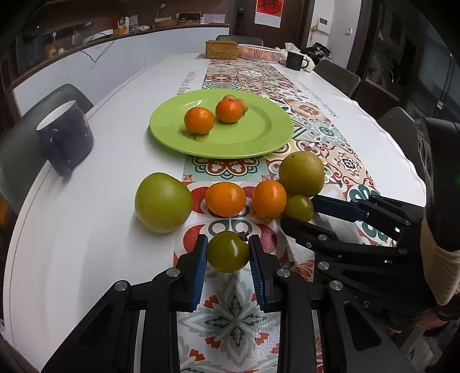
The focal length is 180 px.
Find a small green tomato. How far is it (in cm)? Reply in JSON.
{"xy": [228, 252], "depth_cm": 10.3}
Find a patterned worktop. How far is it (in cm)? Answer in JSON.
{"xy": [235, 318], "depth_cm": 11.0}
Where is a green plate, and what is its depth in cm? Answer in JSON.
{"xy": [258, 138], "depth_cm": 23.1}
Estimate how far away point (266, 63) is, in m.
0.686
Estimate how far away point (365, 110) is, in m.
1.473
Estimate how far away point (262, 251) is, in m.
0.100
